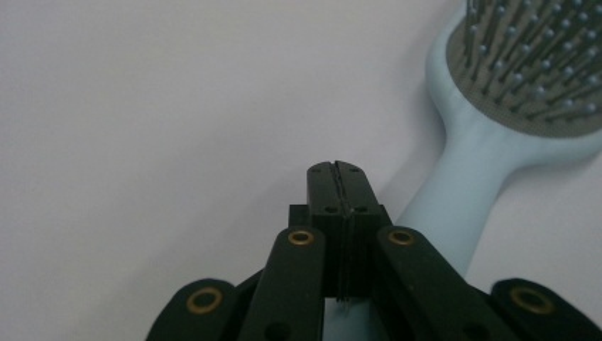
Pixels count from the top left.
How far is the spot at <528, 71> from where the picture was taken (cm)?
10.0 centimetres
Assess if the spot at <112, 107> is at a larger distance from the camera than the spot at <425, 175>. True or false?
True
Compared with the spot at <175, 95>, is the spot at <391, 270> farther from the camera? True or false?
False
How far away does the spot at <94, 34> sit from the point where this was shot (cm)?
18.4 centimetres
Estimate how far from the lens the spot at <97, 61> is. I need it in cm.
17.2 centimetres
